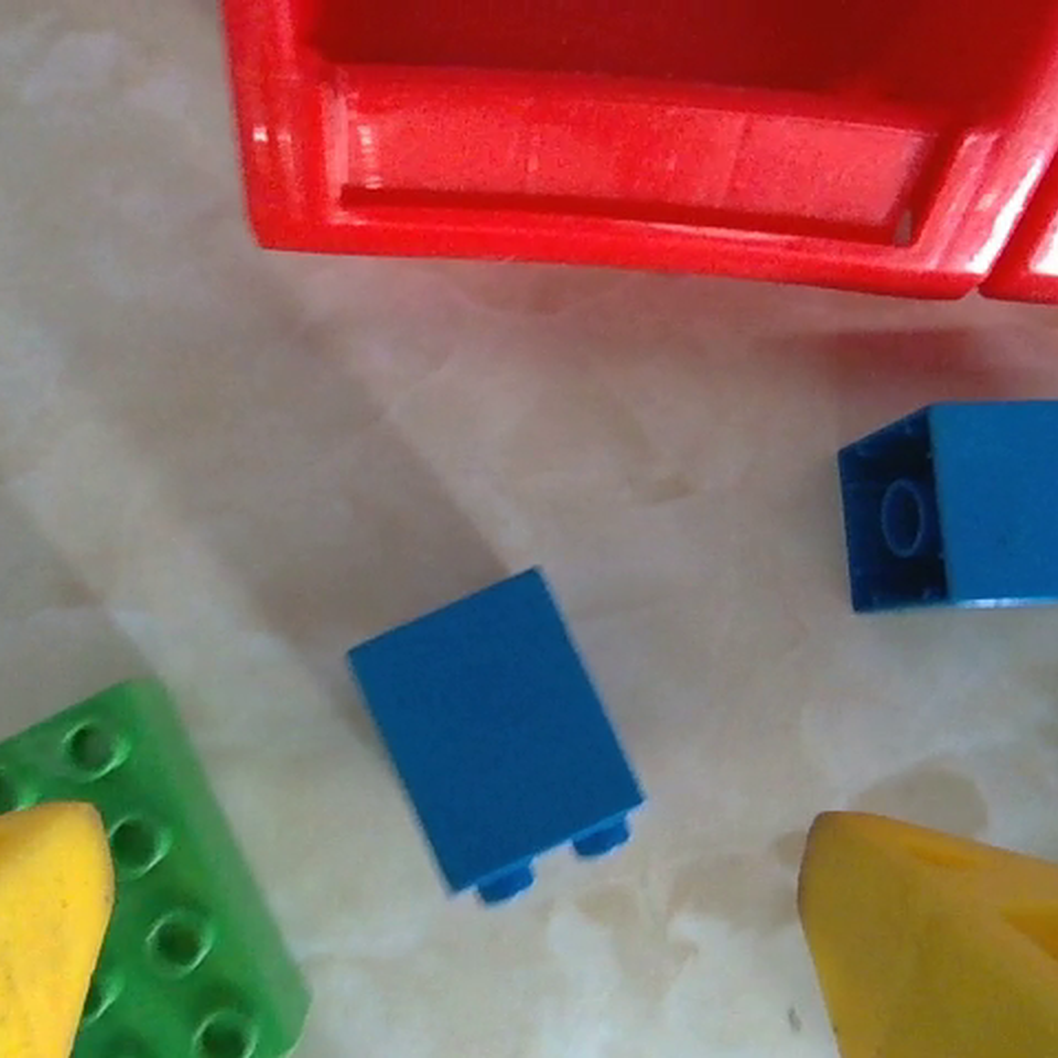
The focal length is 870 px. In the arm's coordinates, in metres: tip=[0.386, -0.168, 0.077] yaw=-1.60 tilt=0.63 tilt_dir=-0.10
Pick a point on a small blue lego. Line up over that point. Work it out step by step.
Small blue lego: at (497, 732)
Spot straight below the gripper: (442, 811)
Error right in the image ≈ 0.008 m
Error up in the image ≈ 0.011 m
Image right, in the arm's axes = (cos(yaw), sin(yaw)) = (cos(-1.60), sin(-1.60)) = (-0.029, -1.000)
Image up, in the arm's axes = (-sin(yaw), cos(yaw)) = (1.000, -0.029)
Move = error right · image right + error up · image up = 0.008 · (-0.029, -1.000) + 0.011 · (1.000, -0.029) = (0.011, -0.008) m
Goal = tip + move = (0.386, -0.168) + (0.011, -0.008) = (0.397, -0.176) m
Length of the move = √(0.011² + (-0.008)²) = 0.014 m
Already lined up (within 0.02 m)? 0.014 < 0.02, so yes
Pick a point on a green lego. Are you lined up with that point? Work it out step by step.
Green lego: at (135, 871)
Spot straight below the gripper: (442, 811)
Error right in the image ≈ -0.046 m
Error up in the image ≈ -0.010 m
Image right, in the arm's axes = (cos(yaw), sin(yaw)) = (cos(-1.60), sin(-1.60)) = (-0.029, -1.000)
Image up, in the arm's axes = (-sin(yaw), cos(yaw)) = (1.000, -0.029)
Move = error right · image right + error up · image up = -0.046 · (-0.029, -1.000) + (-0.010) · (1.000, -0.029) = (-0.009, 0.046) m
Goal = tip + move = (0.386, -0.168) + (-0.009, 0.046) = (0.377, -0.122) m
Length of the move = √((-0.009)² + 0.046²) = 0.047 m
Lined up (within 0.02 m)? 0.047 ≥ 0.02, so no
